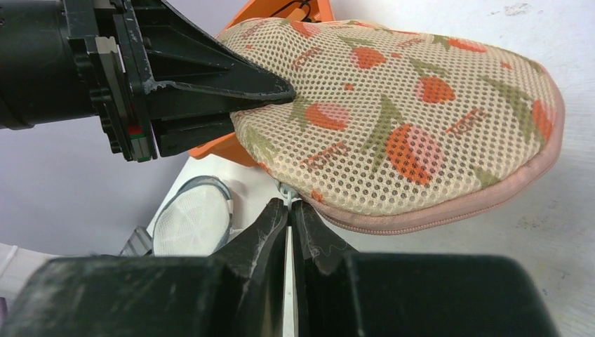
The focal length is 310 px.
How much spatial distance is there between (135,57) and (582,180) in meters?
0.310

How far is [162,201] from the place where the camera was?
0.757 metres

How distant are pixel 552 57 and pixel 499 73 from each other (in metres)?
0.204

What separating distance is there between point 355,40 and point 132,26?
0.123m

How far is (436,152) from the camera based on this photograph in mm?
131

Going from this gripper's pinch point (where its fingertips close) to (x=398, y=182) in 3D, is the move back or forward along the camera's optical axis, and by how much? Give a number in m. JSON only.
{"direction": "back", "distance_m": 0.023}

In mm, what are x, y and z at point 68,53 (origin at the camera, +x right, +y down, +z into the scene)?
(-102, -51, 135)

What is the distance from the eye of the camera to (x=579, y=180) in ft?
0.755

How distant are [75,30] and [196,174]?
0.563 metres

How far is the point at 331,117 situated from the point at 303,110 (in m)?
0.017

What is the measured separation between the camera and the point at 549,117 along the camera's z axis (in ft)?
0.443

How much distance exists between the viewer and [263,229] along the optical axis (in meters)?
0.101

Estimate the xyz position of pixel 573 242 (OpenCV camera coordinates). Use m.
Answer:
(0.200, 0.053, 0.216)

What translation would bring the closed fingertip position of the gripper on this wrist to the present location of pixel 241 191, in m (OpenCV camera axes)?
(-0.088, 0.021, 0.372)

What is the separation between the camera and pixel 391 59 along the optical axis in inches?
6.62

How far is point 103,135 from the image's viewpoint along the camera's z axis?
653 millimetres

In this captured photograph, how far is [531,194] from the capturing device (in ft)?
0.808

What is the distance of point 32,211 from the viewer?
1.976ft

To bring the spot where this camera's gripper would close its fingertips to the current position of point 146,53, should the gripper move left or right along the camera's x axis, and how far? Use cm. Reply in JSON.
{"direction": "left", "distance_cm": 6.5}

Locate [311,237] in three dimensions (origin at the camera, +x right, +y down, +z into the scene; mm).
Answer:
(5, 21, 93)

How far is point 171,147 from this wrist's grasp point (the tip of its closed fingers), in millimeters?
76

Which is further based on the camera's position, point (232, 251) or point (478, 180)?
point (478, 180)

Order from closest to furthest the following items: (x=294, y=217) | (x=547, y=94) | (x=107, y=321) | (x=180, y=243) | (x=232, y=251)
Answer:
1. (x=107, y=321)
2. (x=232, y=251)
3. (x=294, y=217)
4. (x=547, y=94)
5. (x=180, y=243)

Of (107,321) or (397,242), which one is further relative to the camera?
(397,242)

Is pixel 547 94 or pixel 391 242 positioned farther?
pixel 391 242

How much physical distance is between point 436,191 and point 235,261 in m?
0.090

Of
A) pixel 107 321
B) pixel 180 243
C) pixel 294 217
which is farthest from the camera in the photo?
pixel 180 243
